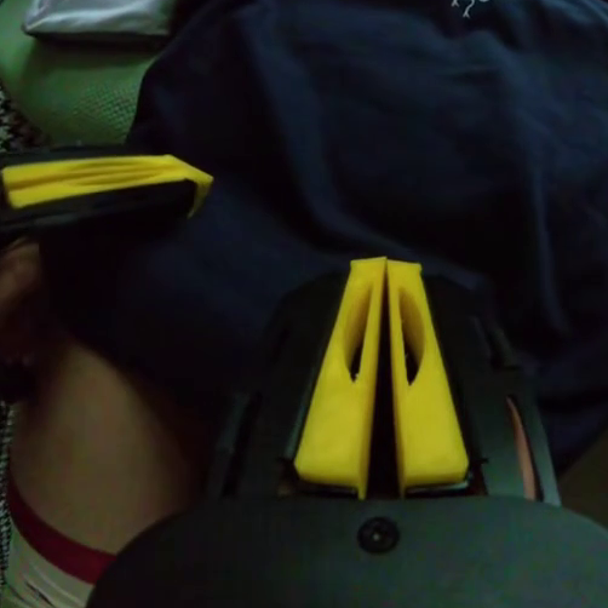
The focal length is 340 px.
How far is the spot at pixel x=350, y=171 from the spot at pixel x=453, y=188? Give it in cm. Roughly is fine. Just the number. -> 7
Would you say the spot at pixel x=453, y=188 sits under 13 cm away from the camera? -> no
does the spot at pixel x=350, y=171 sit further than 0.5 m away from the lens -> no
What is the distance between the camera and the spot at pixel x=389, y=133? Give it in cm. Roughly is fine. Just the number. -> 21
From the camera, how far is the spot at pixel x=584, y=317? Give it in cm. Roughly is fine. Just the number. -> 16
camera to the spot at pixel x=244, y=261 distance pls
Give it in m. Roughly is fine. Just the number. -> 0.21
